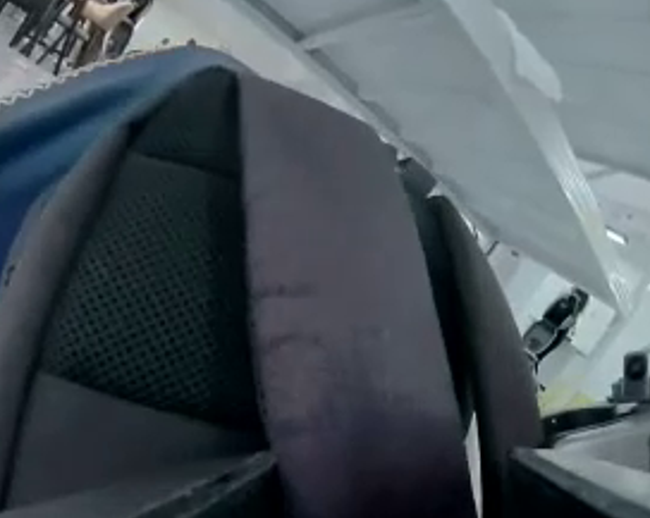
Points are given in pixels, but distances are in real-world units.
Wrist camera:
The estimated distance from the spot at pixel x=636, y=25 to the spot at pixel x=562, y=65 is 32.0 centimeters.
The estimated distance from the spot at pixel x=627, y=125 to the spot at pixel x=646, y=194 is 398.1 centimeters.
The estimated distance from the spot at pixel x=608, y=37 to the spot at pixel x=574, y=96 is 30.6 centimeters.
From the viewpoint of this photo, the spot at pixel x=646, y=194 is 331.2 centimeters away.
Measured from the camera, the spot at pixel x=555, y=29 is 70.8 centimeters away.
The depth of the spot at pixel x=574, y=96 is 86.9 centimeters.
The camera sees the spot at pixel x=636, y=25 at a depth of 48.9 centimeters.
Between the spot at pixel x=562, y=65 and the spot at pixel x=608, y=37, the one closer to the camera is the spot at pixel x=608, y=37.
